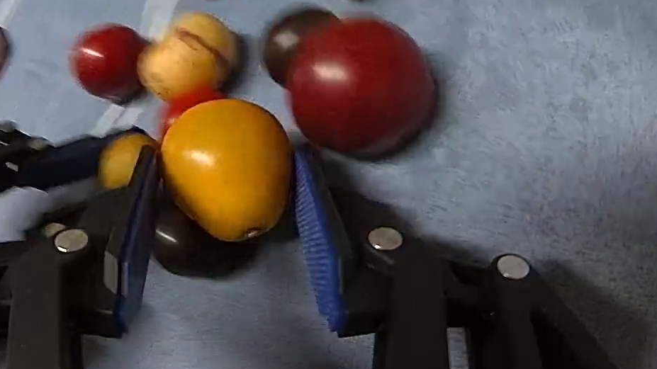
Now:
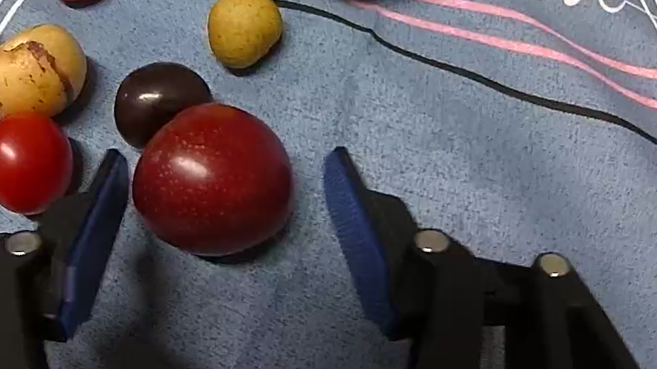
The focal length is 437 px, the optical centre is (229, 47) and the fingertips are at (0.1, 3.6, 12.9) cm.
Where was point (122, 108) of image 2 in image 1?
[270, 59]
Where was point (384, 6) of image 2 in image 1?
out of view
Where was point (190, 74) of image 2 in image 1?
[321, 13]
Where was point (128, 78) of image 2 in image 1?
[268, 33]
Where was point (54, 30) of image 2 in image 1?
[193, 15]
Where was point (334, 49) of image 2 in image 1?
out of view
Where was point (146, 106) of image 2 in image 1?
[287, 49]
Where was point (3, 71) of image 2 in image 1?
[159, 61]
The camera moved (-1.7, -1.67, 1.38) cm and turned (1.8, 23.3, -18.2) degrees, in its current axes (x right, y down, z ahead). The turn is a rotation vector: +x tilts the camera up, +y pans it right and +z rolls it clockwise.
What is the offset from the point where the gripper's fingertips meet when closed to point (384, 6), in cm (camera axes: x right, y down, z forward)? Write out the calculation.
Same point in image 1: out of view, so can't triangulate
Estimated depth ≈ 16.9 cm
Right of the camera ≈ 6.3 cm
Down from the camera ≈ -1.7 cm
Offset = (right, down, depth) - fingertips = (6.3, -1.7, 16.9) - (0.1, 3.6, 12.9) = (6.2, -5.3, 4.0) cm
Is that point where the fingertips would close? no
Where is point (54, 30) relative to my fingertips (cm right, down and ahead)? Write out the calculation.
Same point in image 1: (193, 15)
Lens distortion: small
With the camera's turn undone = (193, 15) rotated by (-1.8, -23.3, 18.2) degrees = (12, -16)
Disparity in y = -16 - 30 = -46 px
Pixels from centre = -16 - 47 = -63 px
Depth = (focal length · move down - pixels from centre · move ahead) / disparity = (437 · (-1.67) - (-63) · 1.38) / (-46) = (-729.79 - (-86.94)) / (-46) = -642.85 / (-46) = 14.0 cm
Right of the camera ≈ -6.0 cm
Down from the camera ≈ -0.6 cm
Offset = (right, down, depth) - fingertips = (-6.0, -0.6, 14.0) - (0.1, 3.6, 12.9) = (-6.1, -4.2, 1.1) cm
Is that point where the fingertips would close? no
